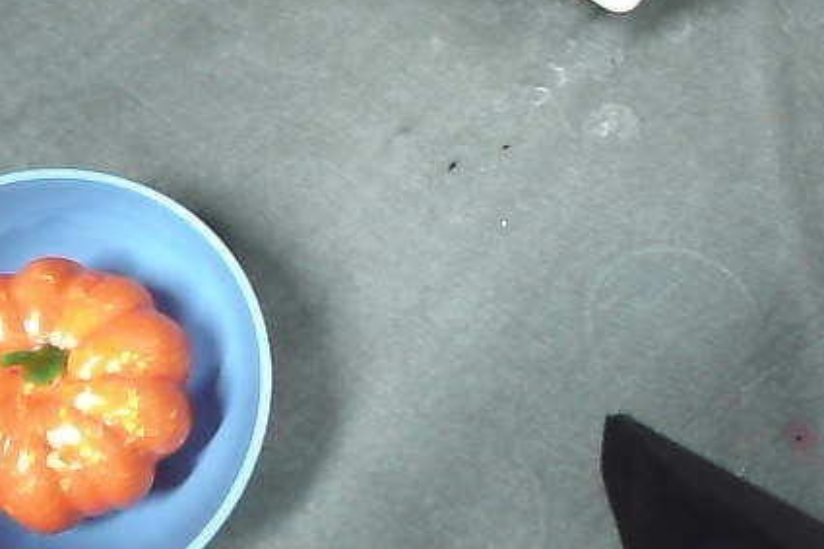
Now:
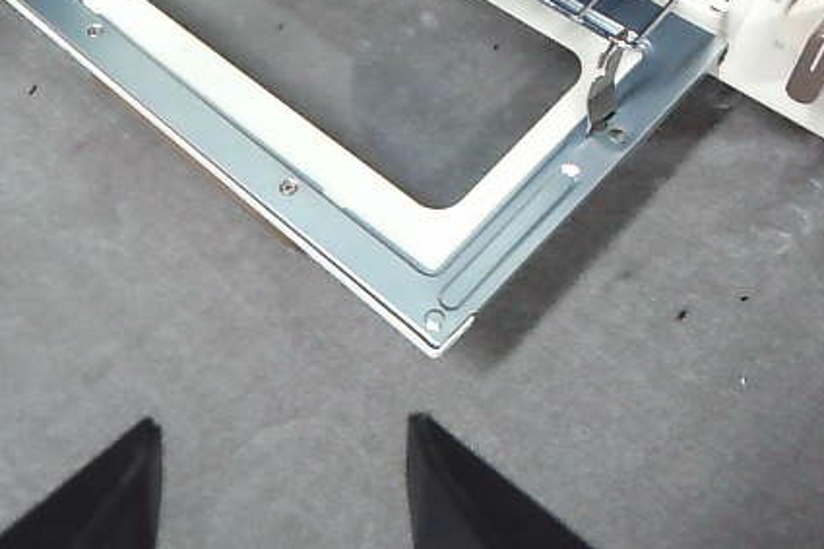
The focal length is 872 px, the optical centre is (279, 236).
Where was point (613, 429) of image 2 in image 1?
[391, 273]
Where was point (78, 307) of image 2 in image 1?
out of view
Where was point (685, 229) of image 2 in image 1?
[457, 85]
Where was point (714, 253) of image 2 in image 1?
[482, 107]
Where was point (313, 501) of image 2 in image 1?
hidden
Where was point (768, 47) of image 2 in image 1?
out of view
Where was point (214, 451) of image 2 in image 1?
out of view
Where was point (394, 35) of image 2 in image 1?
out of view
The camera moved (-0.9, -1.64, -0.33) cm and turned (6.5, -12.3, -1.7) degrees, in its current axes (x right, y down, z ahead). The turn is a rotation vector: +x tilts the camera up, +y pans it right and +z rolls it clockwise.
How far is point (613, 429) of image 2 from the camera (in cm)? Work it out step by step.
Same point in image 1: (391, 273)
Lens distortion: small
Corrected for the turn = (391, 273) rotated by (-6.5, 12.3, 1.7) degrees = (590, 385)
Parallax in y = 385 − 429 = -44 px
Pixels from centre = 385 − 236 = 149 px
Depth = (focal length × move down − pixels from centre × move ahead) ÷ parallax = (872 × (-1.64) − 149 × (-0.33)) ÷ (-44) = (-1430.08 − (-49.17)) ÷ (-44) = -1380.91 ÷ (-44) = 31.4 cm
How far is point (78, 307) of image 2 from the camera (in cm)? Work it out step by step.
Same point in image 1: out of view, so can't triangulate
Estimated depth ≈ 36.6 cm
